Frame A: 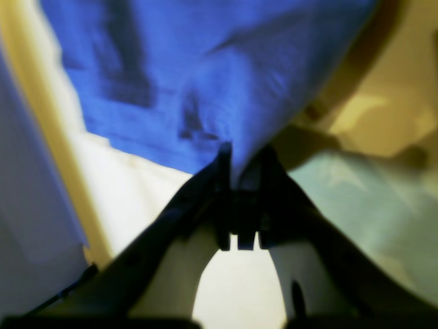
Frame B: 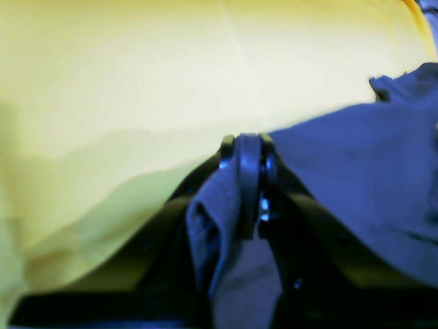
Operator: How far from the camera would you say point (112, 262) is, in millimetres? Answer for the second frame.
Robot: 62
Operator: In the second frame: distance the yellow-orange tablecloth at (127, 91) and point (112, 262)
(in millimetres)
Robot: 175
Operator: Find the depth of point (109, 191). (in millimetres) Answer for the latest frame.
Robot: 185
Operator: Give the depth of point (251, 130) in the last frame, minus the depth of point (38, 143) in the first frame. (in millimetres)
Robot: -180
